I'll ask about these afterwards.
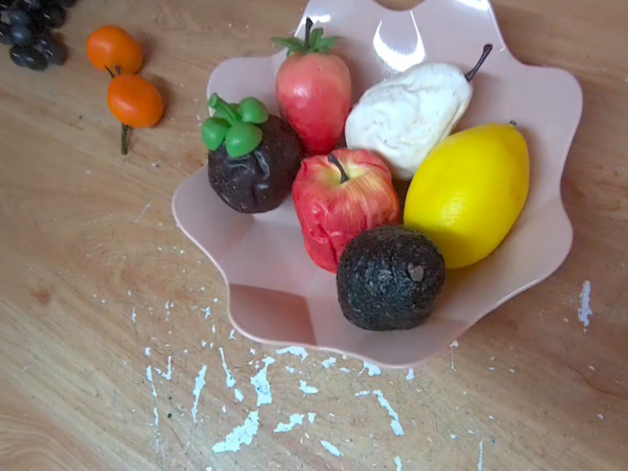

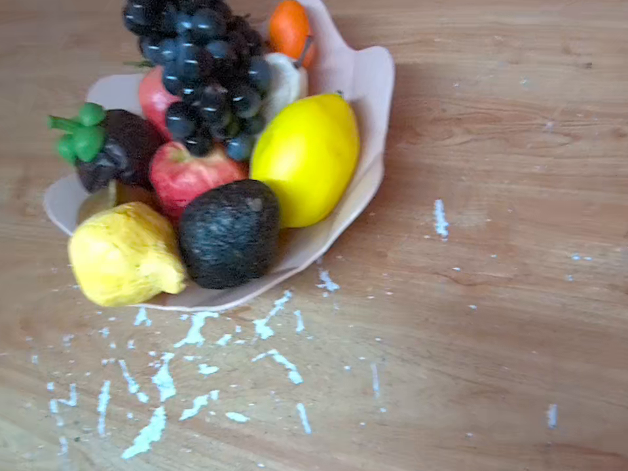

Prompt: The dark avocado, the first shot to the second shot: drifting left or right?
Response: left

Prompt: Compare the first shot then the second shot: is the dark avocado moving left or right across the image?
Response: left

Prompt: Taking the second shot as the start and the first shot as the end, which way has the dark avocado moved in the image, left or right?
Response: right

